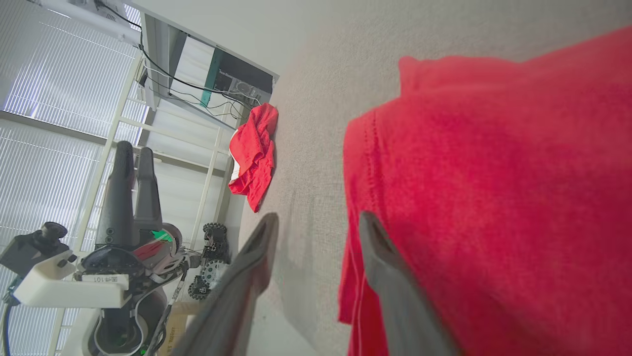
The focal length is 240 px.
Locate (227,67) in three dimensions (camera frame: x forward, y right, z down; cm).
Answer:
(143.3, -52.5, -76.9)

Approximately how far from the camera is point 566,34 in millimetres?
93

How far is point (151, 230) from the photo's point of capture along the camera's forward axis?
19.2 centimetres

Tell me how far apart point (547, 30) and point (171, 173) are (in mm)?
2559

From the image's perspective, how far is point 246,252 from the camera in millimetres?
85

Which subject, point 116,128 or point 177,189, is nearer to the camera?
point 116,128

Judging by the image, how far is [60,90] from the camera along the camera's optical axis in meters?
1.731

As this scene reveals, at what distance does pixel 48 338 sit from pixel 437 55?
2.696 meters

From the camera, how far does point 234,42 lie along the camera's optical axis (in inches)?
33.33

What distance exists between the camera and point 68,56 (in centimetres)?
173.3

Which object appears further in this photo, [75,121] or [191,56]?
[191,56]

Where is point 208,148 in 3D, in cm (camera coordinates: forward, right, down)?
(236.9, -105.1, -48.0)

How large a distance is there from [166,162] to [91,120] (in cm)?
60.0

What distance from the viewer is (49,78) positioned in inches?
66.49

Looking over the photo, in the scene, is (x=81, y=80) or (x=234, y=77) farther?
(x=81, y=80)

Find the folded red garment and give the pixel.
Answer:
(493, 173)

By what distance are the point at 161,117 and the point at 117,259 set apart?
2450 millimetres

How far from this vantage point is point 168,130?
7.166ft
